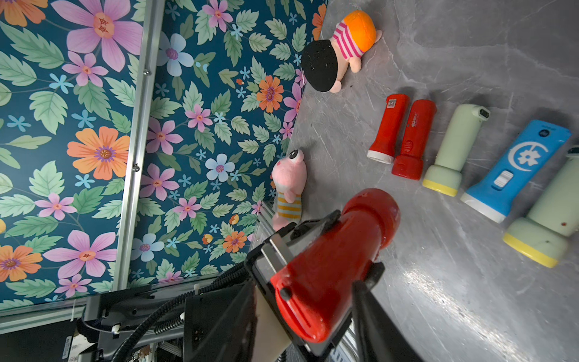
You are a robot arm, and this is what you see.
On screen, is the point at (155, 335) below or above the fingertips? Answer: below
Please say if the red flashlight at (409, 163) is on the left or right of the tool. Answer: right
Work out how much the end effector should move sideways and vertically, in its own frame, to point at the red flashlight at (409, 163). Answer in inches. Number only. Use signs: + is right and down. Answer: (6.8, 1.6)
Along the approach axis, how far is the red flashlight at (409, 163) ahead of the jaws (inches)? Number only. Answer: 9.3
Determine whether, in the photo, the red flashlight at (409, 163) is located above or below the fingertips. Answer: above
